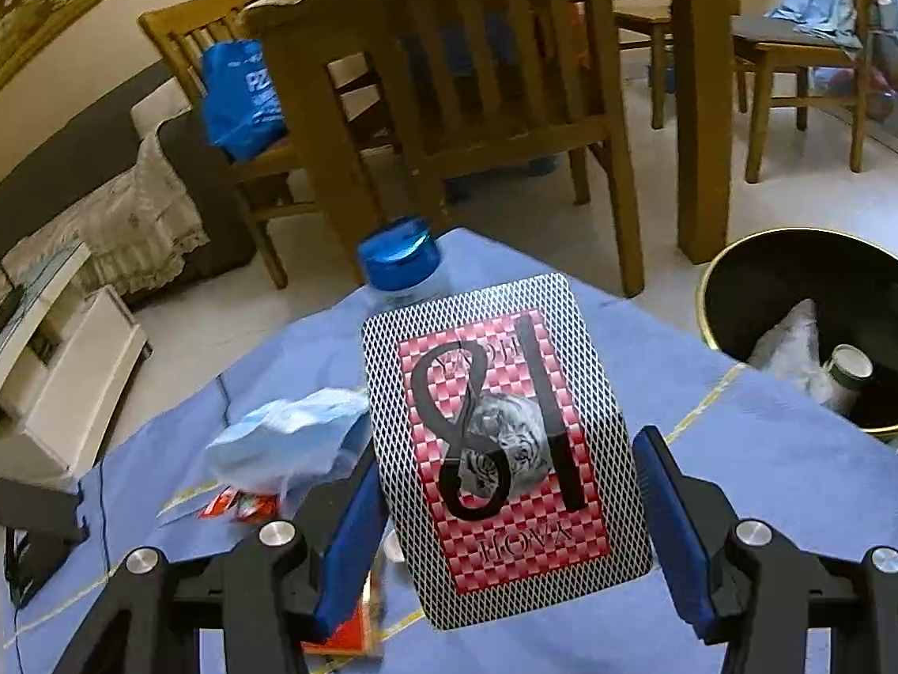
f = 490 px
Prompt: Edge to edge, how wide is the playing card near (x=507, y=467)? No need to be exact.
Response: About 6 centimetres.

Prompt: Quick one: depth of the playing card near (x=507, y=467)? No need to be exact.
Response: I'd say 10 centimetres.

